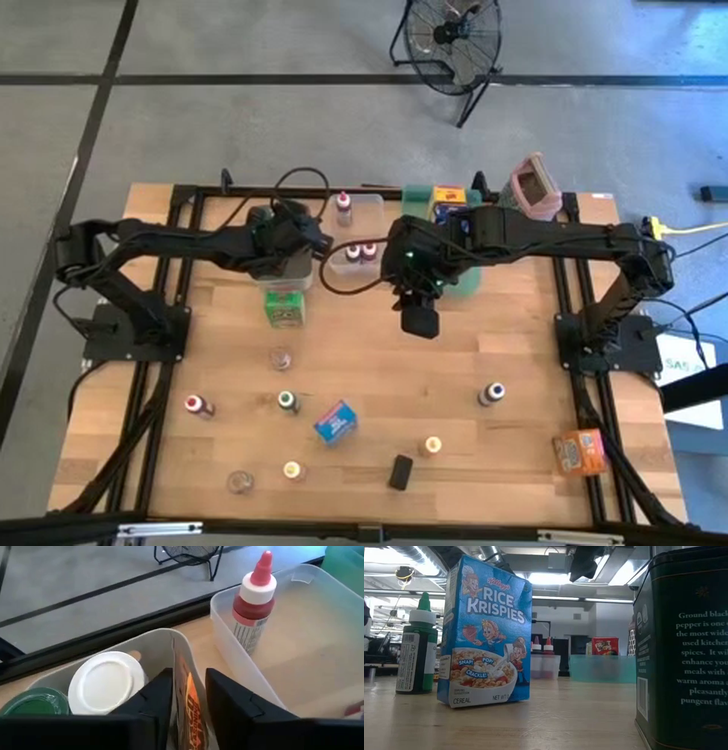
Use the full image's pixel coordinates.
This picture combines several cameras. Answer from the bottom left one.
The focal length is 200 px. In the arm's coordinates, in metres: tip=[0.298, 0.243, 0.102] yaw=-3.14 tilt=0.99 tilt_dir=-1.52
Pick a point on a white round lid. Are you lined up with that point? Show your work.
White round lid: at (107, 682)
Spot straight below the gripper: (188, 724)
Offset right in the picture: about -0.045 m
Offset up in the picture: about -0.002 m
Picture right, in the arm's axes = (cos(yaw), sin(yaw)) = (cos(-3.14), sin(-3.14)) = (-1.000, -0.002)
Picture up, in the arm's axes = (-sin(yaw), cos(yaw)) = (0.002, -1.000)
Move = offset right * picture right + offset up * picture up = -0.045 * (-1.000, -0.002) + (-0.002) * (0.002, -1.000) = (0.045, 0.002) m
Target = tip + move = (0.298, 0.243) + (0.045, 0.002) = (0.343, 0.245) m
Length of the move = sqrt(0.045^2 + 0.002^2) = 0.045 m
Lined up (within 0.02 m)? 0.045 >= 0.02, so no
